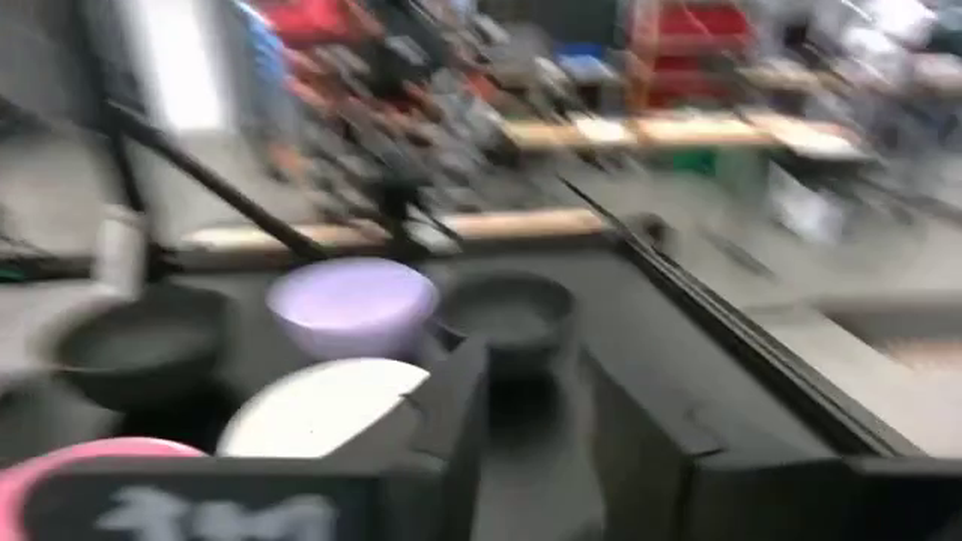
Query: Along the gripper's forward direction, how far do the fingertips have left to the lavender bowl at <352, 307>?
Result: 0.387 m
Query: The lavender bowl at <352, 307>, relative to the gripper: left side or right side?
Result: left
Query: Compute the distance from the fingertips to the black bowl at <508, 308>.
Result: 0.431 m
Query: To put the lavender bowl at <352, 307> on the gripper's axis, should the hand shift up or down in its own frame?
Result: down
